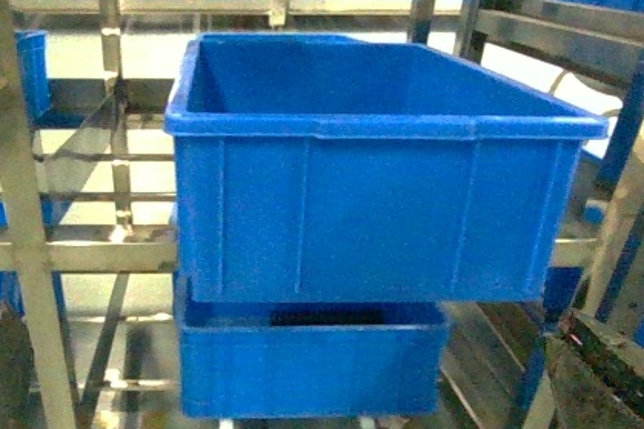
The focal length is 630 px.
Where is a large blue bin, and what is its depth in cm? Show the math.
Pixel: (257, 360)
Opposite edges: (180, 347), (437, 372)
Size in the image = sqrt((437 - 180)^2 + (372 - 347)^2) = 258 px
True size ≈ 42.6 cm
Depth = focal length * true size / size in the image = 630 * 42.6 / 258 = 104.0 cm
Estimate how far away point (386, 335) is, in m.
0.992
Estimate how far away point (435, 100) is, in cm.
82.5
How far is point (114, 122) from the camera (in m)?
1.276
